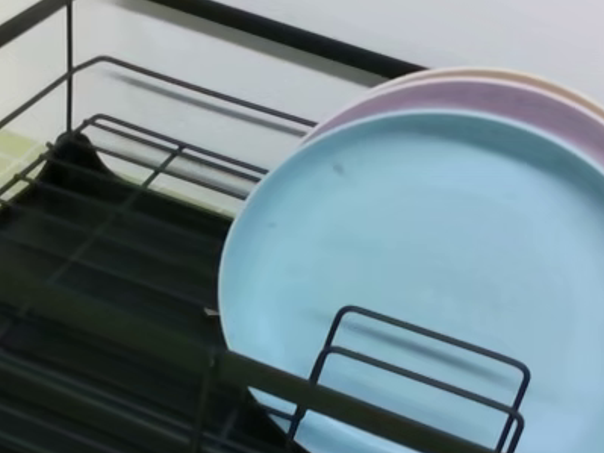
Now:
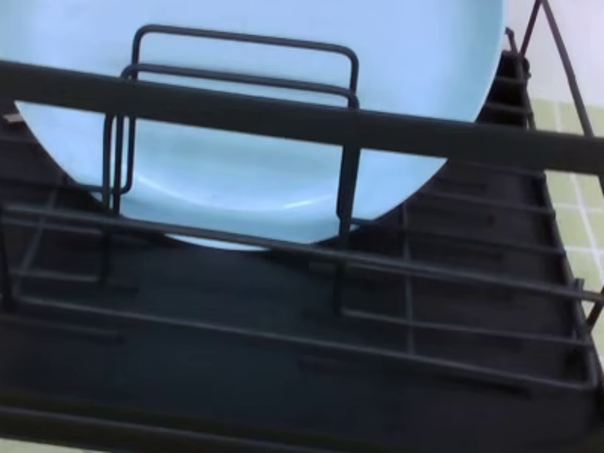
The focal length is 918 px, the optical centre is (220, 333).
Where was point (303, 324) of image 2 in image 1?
out of view
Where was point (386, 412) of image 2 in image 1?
out of view
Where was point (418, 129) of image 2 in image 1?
out of view
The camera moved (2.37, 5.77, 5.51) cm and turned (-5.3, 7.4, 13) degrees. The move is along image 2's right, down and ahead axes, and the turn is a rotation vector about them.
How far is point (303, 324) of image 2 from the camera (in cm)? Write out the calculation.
Match in image 1: out of view, so can't triangulate
Depth by eye ≈ 36.0 cm
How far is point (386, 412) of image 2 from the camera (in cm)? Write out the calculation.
Match in image 1: out of view, so can't triangulate
Depth by eye ≈ 32.7 cm
